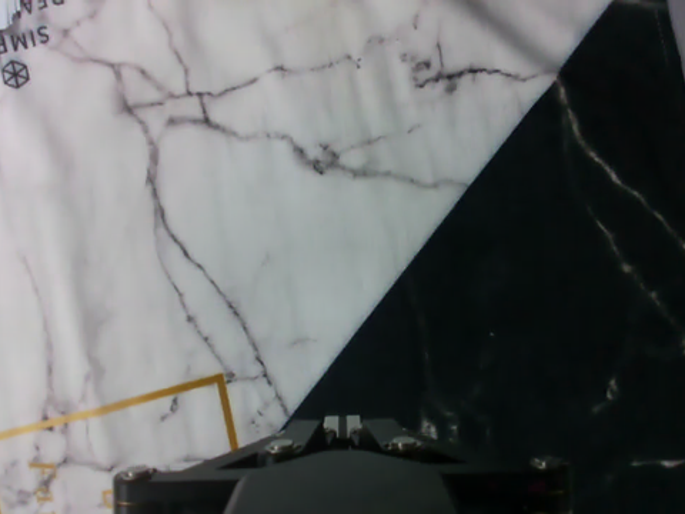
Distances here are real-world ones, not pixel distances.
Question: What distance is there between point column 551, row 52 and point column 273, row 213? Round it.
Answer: Straight line: 20 cm.

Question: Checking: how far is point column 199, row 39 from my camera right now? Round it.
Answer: The depth is 42 cm.

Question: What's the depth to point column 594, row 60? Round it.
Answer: 40 cm from the camera.

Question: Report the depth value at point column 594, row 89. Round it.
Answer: Somewhere near 40 cm.

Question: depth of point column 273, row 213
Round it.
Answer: It's about 42 cm away.

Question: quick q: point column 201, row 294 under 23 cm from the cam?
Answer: no

